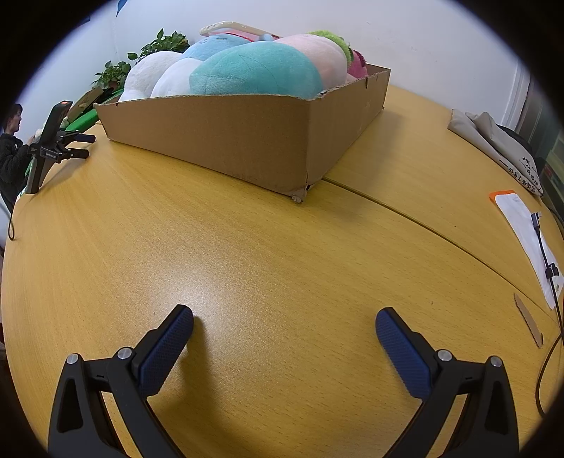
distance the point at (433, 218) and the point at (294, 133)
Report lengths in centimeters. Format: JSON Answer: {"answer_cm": 14.7}
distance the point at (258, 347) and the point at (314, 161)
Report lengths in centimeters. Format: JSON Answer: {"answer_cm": 13.3}
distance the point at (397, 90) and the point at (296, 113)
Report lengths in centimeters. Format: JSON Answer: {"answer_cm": 73.9}
